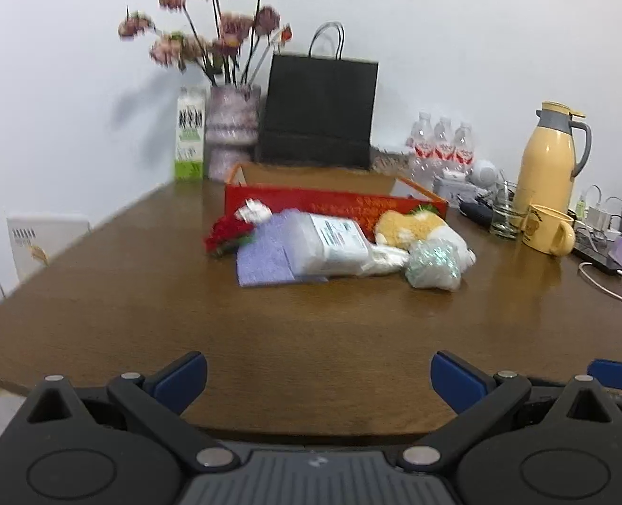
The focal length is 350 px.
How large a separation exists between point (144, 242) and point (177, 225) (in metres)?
0.082

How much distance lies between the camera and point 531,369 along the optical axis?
0.838 feet

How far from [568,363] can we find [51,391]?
38.0cm

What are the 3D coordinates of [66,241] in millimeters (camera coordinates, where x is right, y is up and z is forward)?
(-839, 46, 999)

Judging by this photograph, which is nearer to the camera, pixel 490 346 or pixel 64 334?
pixel 64 334

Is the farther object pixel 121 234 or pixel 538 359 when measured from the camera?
pixel 121 234

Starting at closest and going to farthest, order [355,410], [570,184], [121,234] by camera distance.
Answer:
[355,410]
[121,234]
[570,184]

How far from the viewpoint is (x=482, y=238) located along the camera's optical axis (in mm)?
606

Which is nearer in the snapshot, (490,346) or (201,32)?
(490,346)

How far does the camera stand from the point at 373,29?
2.594ft

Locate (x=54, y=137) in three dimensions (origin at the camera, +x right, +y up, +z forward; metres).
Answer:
(-0.835, 0.382, 0.876)

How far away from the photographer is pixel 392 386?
236 millimetres

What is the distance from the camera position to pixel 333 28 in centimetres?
78.8

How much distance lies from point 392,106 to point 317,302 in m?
0.719

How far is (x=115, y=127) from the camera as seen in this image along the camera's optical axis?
0.881 m

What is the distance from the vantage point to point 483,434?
0.063 meters

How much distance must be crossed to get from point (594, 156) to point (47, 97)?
184.3cm

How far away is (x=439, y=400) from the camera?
0.734 ft

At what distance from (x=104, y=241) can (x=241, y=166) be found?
317 millimetres

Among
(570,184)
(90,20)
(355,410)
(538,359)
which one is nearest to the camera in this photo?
(355,410)

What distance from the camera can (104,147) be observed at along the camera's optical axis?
0.900m

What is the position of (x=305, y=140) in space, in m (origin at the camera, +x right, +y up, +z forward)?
(-0.014, 0.265, 0.804)

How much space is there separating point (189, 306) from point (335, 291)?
0.489 feet
